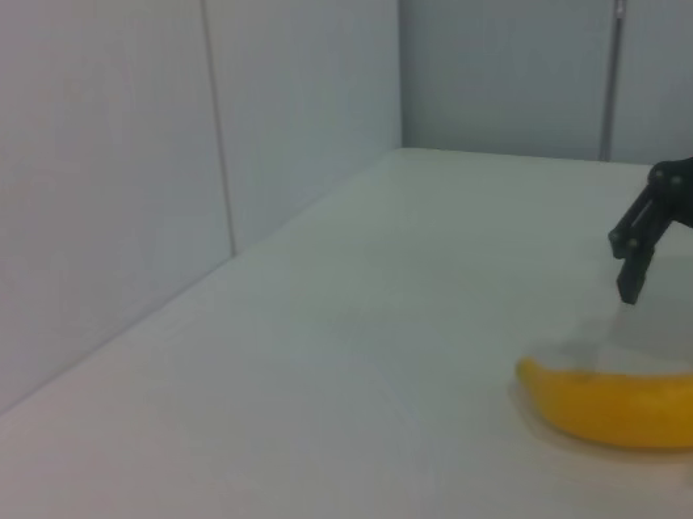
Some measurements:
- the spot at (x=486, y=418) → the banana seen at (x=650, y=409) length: 8.7 cm
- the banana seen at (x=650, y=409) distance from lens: 39.7 cm
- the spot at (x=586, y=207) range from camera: 72.2 cm
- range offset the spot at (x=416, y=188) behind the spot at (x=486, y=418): 36.5 cm
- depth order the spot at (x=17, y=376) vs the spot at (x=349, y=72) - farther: the spot at (x=349, y=72)
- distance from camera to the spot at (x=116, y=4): 49.9 cm
